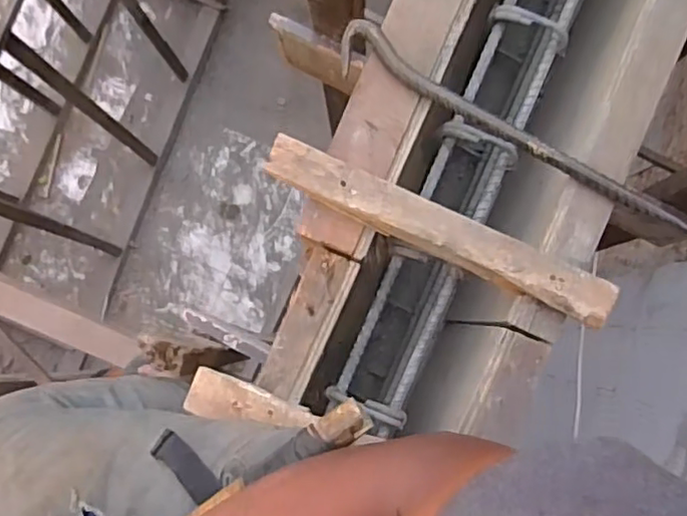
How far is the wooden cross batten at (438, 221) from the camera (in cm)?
59.8
